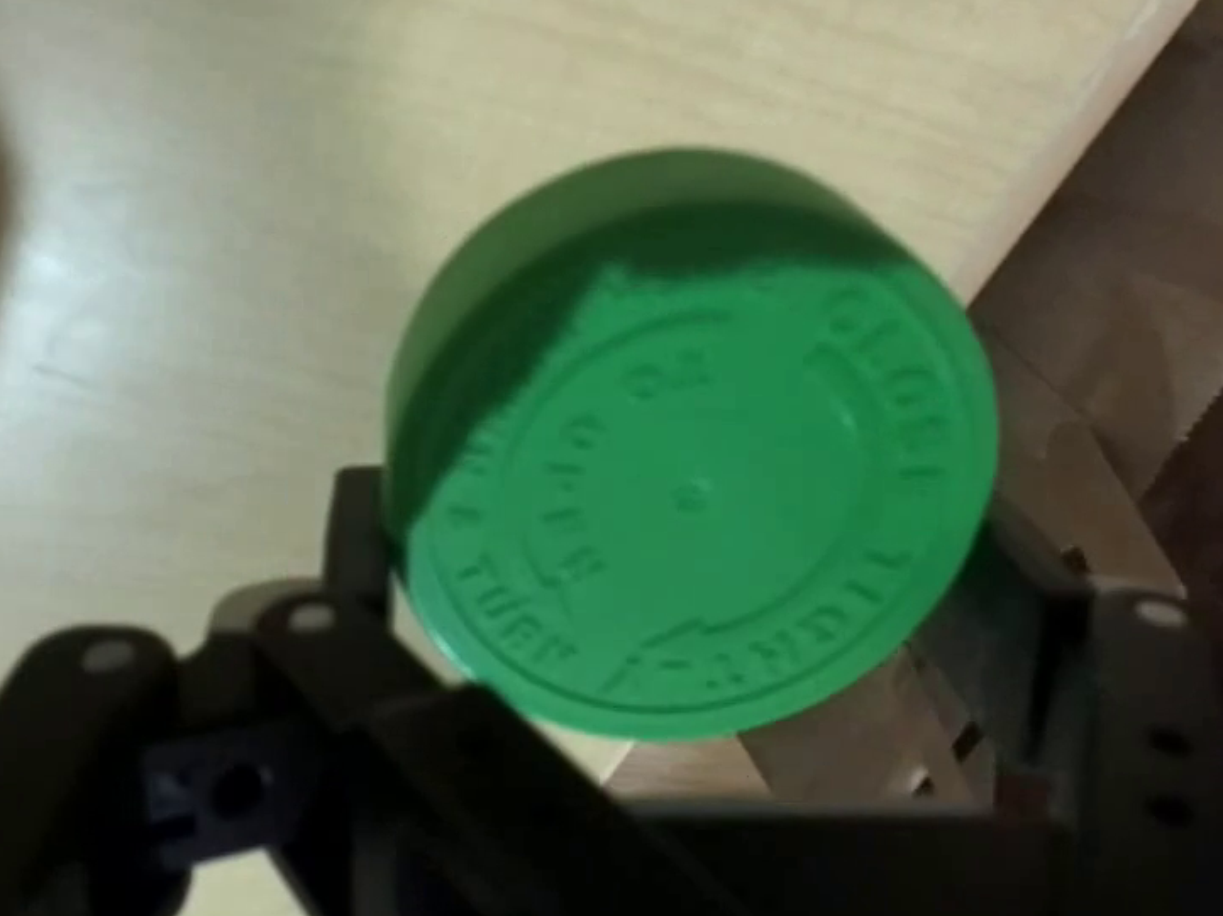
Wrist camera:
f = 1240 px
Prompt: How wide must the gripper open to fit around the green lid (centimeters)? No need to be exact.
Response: 7 centimeters

